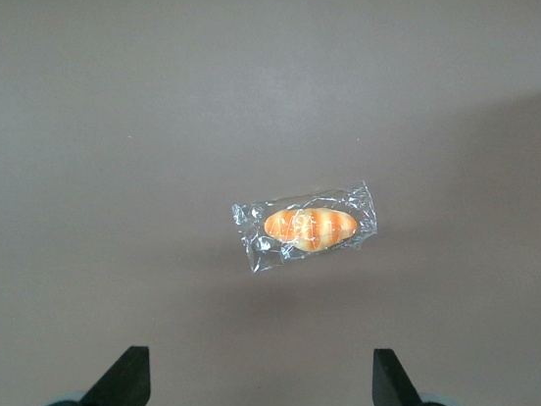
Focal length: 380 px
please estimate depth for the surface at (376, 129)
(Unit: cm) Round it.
54 centimetres
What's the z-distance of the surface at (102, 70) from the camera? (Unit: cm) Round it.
55 centimetres
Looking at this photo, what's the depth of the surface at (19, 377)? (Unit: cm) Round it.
60 centimetres
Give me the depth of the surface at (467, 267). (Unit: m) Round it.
0.55 metres
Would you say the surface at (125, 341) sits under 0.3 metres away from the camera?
No
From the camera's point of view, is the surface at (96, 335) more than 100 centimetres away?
No
